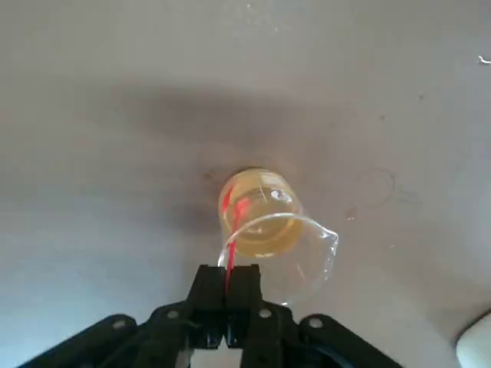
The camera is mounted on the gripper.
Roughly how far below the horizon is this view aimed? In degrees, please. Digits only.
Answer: 65
